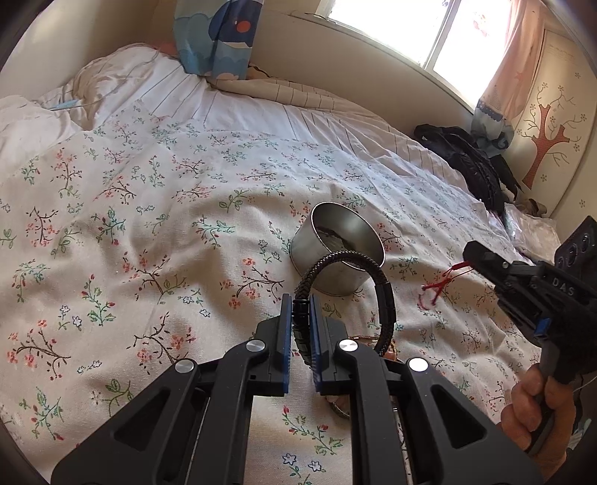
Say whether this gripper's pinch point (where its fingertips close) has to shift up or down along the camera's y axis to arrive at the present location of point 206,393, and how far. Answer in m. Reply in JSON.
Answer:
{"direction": "down", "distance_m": 0.019}

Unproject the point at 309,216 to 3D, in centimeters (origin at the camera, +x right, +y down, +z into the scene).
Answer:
(1.3, -2.7, 23.6)

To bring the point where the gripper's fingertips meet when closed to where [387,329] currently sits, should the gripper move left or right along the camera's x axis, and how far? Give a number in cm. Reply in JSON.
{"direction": "right", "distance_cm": 5.9}

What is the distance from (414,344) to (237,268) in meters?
0.209

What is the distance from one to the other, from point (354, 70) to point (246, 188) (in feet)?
3.216

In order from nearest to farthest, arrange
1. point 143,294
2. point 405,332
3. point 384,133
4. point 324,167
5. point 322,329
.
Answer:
point 322,329, point 143,294, point 405,332, point 324,167, point 384,133

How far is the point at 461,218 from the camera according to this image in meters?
0.539

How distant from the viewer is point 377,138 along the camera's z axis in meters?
0.729

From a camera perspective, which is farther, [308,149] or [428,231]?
[308,149]

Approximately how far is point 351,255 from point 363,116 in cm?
85.8

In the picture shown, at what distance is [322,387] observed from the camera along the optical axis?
6.7 centimetres

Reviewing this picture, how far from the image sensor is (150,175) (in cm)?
25.7

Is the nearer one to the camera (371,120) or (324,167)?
(324,167)

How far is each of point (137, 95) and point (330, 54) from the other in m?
0.839

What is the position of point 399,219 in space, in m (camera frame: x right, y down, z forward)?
(0.167, -0.038, 0.344)

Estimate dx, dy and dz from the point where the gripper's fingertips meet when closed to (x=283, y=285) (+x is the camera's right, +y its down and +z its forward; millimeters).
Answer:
(-12, 5, 81)

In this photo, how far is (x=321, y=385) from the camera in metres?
0.068

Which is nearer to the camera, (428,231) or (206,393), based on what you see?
(206,393)

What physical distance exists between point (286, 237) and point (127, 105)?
475mm

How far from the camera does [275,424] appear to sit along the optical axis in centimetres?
11.9

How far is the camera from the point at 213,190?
10.14 inches

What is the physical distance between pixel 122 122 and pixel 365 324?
554 millimetres

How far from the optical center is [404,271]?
289 mm

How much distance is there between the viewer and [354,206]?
1.114ft

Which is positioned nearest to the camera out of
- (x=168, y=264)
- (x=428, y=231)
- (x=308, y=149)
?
(x=168, y=264)

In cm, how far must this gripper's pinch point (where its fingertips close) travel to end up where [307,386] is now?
8.2

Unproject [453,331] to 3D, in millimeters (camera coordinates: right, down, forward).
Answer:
(210, 118, 239)
